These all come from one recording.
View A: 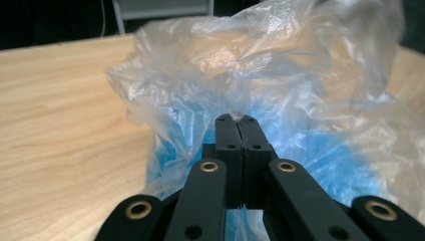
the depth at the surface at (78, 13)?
65.2 inches

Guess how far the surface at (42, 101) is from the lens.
10.1 inches

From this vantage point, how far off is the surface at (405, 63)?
15.4 inches

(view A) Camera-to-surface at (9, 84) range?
10.9 inches

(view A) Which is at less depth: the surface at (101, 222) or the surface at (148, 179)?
The surface at (101, 222)

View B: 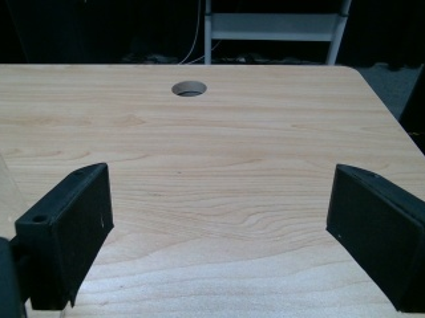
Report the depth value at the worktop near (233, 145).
12.2 inches

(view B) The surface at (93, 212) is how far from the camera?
3.3 inches

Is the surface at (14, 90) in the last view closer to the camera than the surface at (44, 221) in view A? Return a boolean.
False

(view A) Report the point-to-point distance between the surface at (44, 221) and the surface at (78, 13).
77.4 inches

